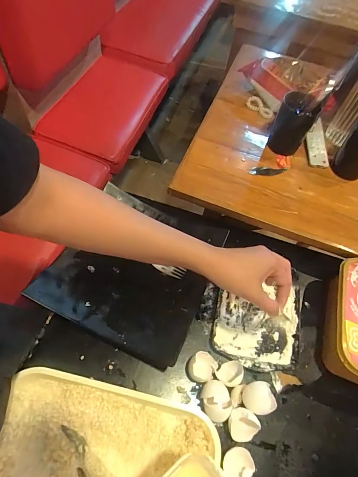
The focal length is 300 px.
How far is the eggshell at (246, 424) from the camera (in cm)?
40.5
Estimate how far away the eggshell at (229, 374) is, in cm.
43.9
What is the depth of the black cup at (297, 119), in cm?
59.3
